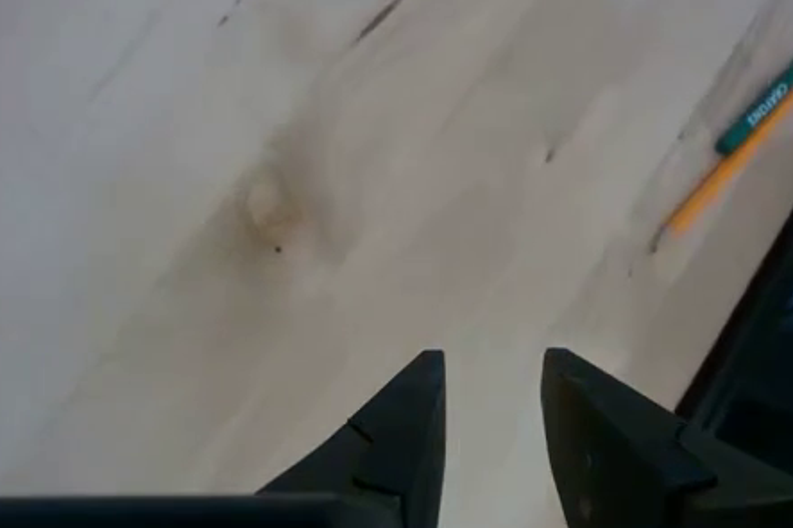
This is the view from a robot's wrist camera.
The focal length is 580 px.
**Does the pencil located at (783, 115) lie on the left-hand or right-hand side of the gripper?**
right

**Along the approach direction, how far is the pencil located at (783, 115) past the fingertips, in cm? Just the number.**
21.8

